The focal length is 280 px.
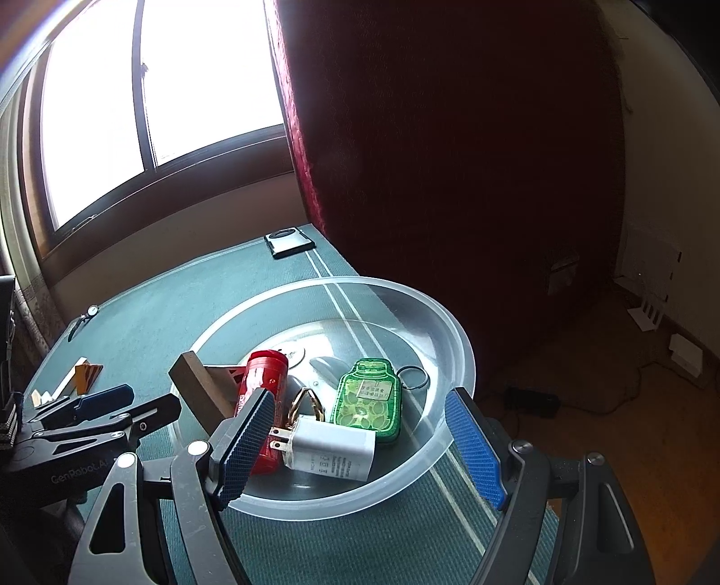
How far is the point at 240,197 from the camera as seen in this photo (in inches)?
26.28

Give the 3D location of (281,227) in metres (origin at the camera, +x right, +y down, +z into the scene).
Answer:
(-0.226, -0.253, 0.742)

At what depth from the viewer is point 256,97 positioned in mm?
636

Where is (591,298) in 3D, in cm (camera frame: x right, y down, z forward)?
(122.3, -9.7, 109.5)

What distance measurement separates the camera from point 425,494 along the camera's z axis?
0.13 m

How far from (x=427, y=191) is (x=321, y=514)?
0.61m

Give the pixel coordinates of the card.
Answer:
[88,376]

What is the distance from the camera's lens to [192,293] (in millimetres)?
393

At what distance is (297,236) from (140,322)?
0.34 meters

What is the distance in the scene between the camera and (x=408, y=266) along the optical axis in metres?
0.63

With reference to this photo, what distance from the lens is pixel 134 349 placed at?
0.28 metres

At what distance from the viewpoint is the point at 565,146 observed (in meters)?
0.64

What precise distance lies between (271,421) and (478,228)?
696 millimetres

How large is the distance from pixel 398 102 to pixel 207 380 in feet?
1.93

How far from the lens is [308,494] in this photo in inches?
5.38

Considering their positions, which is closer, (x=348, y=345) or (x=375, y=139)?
(x=348, y=345)

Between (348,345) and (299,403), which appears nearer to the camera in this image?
(299,403)

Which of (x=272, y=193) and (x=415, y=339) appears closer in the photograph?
(x=415, y=339)
